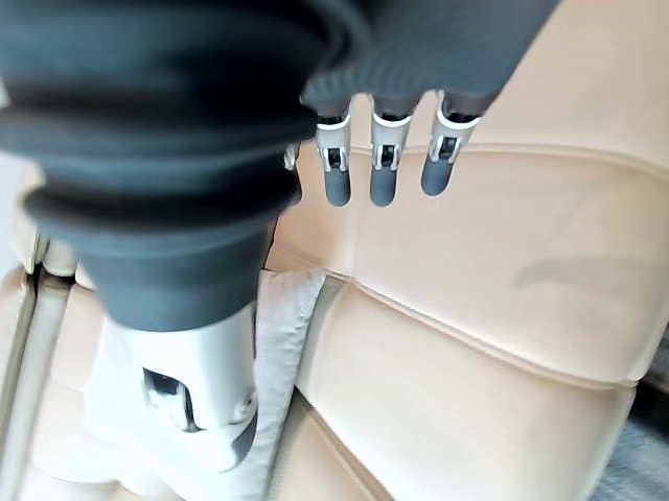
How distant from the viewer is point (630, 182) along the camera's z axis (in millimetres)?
307

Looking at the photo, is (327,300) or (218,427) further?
(327,300)

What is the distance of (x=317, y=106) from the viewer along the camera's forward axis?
3.97 inches

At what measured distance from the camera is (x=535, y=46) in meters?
0.32

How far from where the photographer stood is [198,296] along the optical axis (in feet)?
0.20

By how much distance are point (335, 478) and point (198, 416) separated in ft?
1.50

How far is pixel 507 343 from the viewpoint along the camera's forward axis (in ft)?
1.09

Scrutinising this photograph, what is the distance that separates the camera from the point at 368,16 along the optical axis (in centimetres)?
6.0

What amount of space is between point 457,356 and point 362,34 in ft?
1.15

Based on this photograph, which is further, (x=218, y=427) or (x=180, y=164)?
(x=218, y=427)

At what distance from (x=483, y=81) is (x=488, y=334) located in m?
0.31

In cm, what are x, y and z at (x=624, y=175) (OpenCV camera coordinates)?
(28.7, -8.5, 30.8)

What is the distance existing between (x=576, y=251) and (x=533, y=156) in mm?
100

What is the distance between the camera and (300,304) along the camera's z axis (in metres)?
0.54

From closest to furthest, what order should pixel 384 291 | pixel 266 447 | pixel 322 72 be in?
pixel 322 72 < pixel 384 291 < pixel 266 447

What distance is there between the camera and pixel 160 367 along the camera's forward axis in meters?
0.07

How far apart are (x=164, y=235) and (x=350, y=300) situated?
454mm

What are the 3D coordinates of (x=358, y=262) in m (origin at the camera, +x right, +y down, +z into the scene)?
(0.058, -0.006, 0.486)

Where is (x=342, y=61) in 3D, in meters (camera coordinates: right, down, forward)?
(0.005, -0.044, 0.071)

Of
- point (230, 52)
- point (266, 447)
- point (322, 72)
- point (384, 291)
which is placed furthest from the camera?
point (266, 447)

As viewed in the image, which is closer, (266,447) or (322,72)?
(322,72)

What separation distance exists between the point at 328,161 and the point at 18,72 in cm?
13.3

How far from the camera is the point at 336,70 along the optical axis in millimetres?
74
